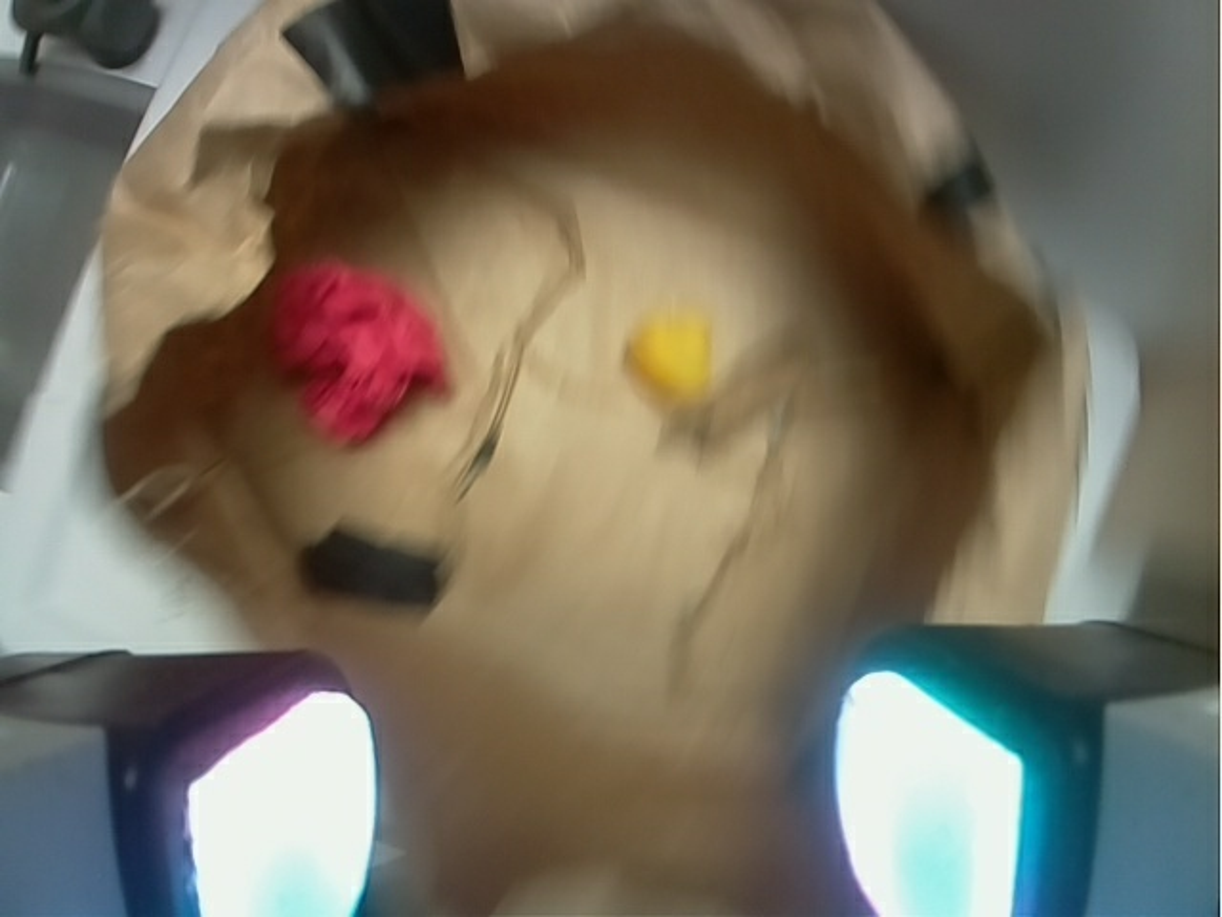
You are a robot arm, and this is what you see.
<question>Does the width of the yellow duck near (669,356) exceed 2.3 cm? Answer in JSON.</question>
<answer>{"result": true}</answer>
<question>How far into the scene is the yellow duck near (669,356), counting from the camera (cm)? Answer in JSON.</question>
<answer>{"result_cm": 25.2}</answer>
